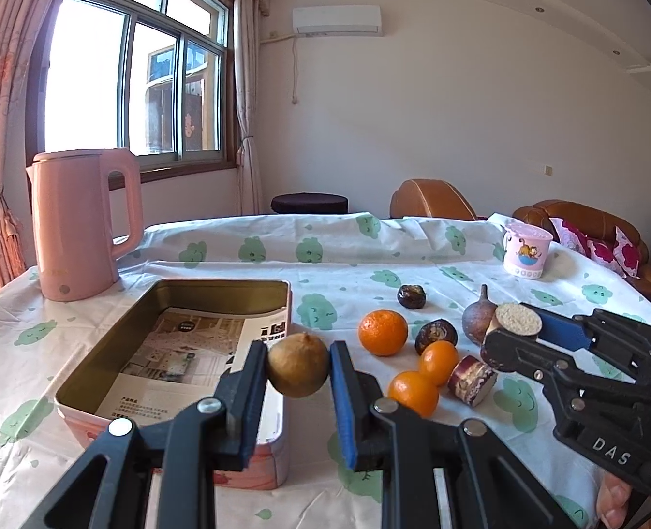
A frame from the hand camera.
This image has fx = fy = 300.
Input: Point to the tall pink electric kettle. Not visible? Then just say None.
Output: (78, 225)
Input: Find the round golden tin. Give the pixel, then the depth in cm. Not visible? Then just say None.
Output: None
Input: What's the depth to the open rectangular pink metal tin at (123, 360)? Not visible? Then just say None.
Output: 20.5 cm
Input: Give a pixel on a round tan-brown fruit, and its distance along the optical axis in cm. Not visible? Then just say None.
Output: (298, 363), 10.2 cm
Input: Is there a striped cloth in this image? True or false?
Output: false
